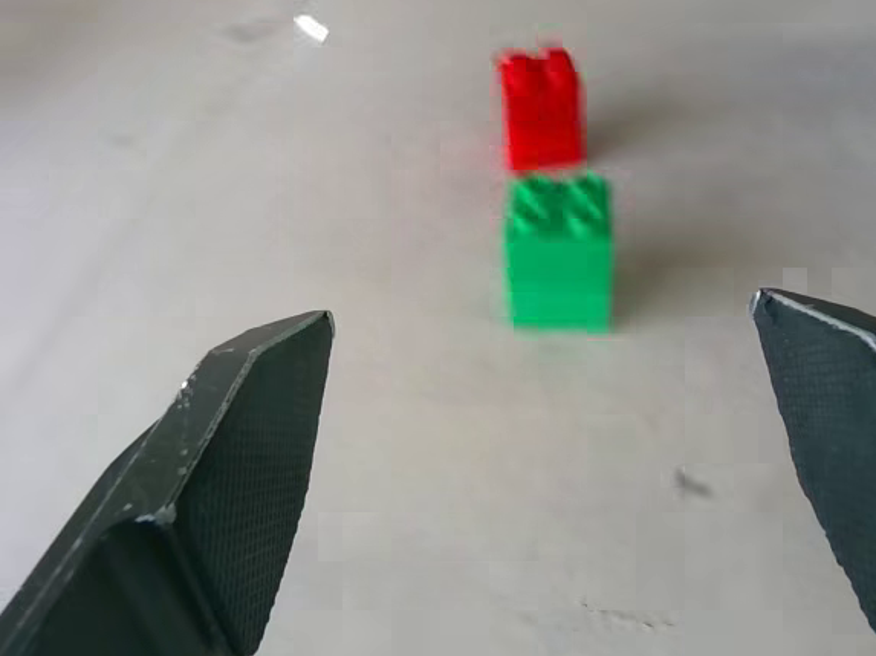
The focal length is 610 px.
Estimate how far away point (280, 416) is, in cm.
7.9
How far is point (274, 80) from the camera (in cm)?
32.5
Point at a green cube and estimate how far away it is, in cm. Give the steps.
Location: (558, 219)
Edge pixels: (558, 181), (558, 328)
Size in the image = 328 − 181 = 147 px
True size ≈ 4.5 cm
Depth = focal length × true size ÷ size in the image = 610 × 4.5 ÷ 147 = 18.7 cm
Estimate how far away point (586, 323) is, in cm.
18.7
